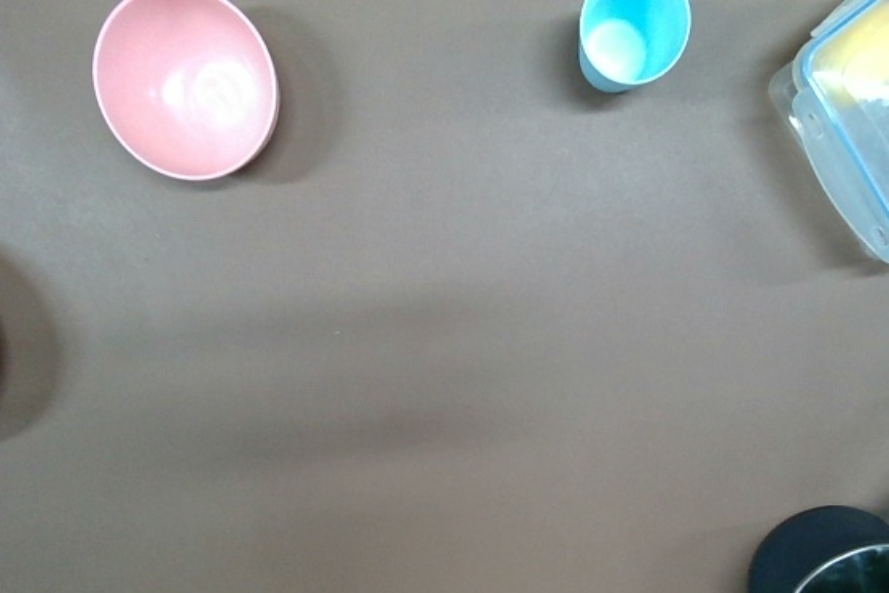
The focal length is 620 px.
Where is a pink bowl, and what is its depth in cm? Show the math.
Location: (184, 67)
Edge pixels: (96, 90), (278, 90)
Span in the image = 278 - 96 = 182 px
Actual span ≈ 13.5 cm
Depth = focal length · actual span / span in the image = 620 · 13.5 / 182 = 46.0 cm
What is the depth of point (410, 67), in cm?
50.5
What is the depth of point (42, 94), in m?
0.511
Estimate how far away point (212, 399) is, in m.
0.575
